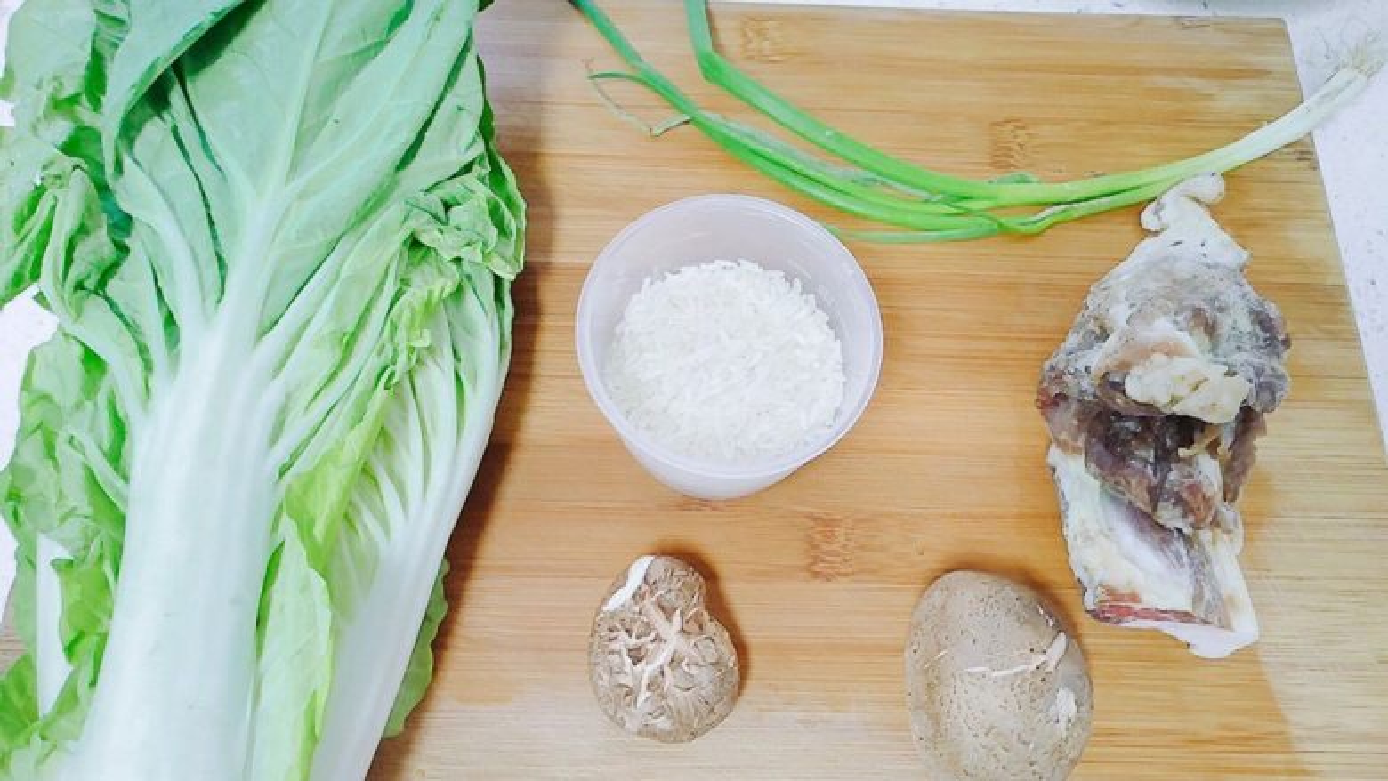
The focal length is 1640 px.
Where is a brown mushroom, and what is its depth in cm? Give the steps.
Location: (662, 653)
Endpoints: (641, 557), (678, 742)
Apparent span = sqrt((678 - 641)^2 + (742 - 557)^2) = 189 px
Actual span: about 5.2 cm
Depth = focal length * actual span / apparent span = 1640 * 5.2 / 189 = 45.1 cm
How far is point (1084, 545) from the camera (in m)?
0.476
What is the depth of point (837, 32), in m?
0.541
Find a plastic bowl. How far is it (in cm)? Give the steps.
Location: (730, 242)
Endpoints: (584, 289), (879, 349)
Apparent span = sqrt((879 - 584)^2 + (349 - 289)^2) = 301 px
Actual span: about 9.1 cm
Depth = focal length * actual span / apparent span = 1640 * 9.1 / 301 = 49.6 cm
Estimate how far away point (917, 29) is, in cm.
54.4
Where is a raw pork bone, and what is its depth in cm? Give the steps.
Location: (1166, 427)
Endpoints: (1155, 627), (1184, 182)
Apparent span = sqrt((1184 - 1155)^2 + (627 - 182)^2) = 446 px
Actual span: about 12.9 cm
Depth = focal length * actual span / apparent span = 1640 * 12.9 / 446 = 47.4 cm
